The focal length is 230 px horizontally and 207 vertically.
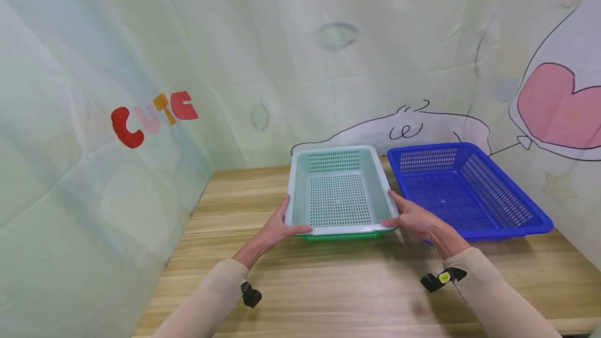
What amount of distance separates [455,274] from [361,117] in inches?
20.95

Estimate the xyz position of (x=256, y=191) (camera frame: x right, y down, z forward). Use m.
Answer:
(-0.185, 0.086, 0.794)

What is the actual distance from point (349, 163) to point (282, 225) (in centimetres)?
36.0

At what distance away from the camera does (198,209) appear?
743mm

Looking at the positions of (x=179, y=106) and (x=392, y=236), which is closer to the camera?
(x=392, y=236)

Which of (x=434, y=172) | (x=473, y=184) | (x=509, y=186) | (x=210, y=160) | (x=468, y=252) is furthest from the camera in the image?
(x=210, y=160)

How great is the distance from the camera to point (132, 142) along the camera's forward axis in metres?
0.544

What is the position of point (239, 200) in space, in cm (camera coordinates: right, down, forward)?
(-23.3, 11.7, 76.3)

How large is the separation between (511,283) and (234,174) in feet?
2.758

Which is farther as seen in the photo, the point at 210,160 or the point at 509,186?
the point at 210,160

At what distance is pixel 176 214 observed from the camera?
25.93 inches

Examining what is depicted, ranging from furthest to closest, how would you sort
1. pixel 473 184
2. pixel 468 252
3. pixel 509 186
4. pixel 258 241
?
pixel 473 184 > pixel 509 186 > pixel 258 241 > pixel 468 252

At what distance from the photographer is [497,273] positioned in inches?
14.56

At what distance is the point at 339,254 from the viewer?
1.910 feet

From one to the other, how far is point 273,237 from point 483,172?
608 millimetres

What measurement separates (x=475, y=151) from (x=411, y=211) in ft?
1.258

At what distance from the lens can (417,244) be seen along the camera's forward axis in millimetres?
579

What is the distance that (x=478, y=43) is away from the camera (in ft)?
2.032

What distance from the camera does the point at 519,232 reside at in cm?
46.3

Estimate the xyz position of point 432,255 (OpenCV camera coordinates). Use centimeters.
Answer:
(29.1, 22.7, 54.5)

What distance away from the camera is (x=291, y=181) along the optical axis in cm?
65.3

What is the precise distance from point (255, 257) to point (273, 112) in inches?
18.94

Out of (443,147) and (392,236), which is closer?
(392,236)
